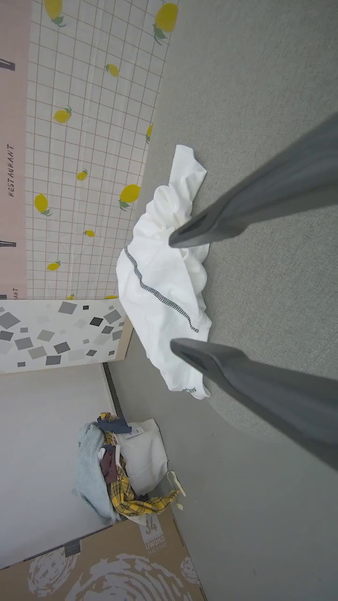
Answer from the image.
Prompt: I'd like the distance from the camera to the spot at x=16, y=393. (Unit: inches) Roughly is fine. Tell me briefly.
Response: 63 in from the camera.

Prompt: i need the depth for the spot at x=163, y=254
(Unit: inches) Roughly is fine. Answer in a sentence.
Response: The depth is 13 in.

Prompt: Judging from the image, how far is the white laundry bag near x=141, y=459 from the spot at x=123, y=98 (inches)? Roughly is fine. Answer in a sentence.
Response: They're about 61 in apart.

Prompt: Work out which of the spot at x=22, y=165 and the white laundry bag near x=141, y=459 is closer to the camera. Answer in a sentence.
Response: The spot at x=22, y=165 sits closer.

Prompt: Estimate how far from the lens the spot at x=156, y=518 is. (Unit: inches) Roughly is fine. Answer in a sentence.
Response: It's 43 in away.

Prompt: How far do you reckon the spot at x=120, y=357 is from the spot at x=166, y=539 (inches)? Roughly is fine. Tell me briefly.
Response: Looks like 39 in.

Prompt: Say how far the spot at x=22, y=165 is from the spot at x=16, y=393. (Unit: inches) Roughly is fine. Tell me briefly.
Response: Estimated: 59 in.

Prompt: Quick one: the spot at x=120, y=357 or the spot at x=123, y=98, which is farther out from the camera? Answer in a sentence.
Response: I think the spot at x=120, y=357.

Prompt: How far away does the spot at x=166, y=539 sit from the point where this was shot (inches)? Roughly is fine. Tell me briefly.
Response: 41 in, roughly.

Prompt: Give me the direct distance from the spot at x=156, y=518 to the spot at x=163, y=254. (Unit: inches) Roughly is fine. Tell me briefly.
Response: roughly 54 in

